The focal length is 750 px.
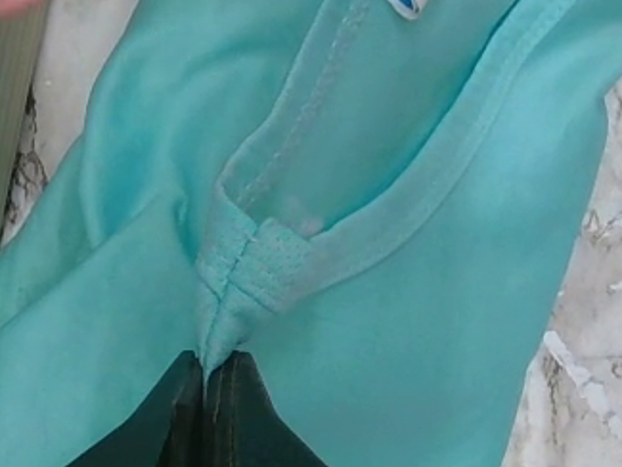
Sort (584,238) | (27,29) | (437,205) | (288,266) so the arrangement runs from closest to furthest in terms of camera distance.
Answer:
(288,266) → (437,205) → (27,29) → (584,238)

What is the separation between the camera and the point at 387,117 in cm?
20.2

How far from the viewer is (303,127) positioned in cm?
18.0

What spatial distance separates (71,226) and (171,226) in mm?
33

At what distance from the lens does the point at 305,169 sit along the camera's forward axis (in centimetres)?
18.2

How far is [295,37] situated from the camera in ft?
0.73

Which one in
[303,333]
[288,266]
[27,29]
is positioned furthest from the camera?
[27,29]

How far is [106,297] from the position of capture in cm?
20.7

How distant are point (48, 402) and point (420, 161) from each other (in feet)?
0.40

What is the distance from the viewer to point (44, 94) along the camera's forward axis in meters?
0.27

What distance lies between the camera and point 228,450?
0.09m

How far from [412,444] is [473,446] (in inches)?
0.92

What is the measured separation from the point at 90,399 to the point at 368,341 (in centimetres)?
7.8

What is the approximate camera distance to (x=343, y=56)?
18.7 cm

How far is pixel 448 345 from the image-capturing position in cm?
21.7

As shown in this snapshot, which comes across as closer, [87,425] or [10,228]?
[87,425]

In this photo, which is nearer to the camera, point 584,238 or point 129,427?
point 129,427

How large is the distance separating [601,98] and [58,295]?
0.18 m

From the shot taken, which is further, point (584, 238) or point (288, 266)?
point (584, 238)

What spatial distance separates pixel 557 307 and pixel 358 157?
4.73 inches

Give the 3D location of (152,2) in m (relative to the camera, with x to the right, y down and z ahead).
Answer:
(-0.048, -0.068, 0.224)

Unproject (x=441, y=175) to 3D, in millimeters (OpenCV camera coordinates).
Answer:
(36, -16, 216)

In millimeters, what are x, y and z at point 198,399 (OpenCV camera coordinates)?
(-17, 25, 113)
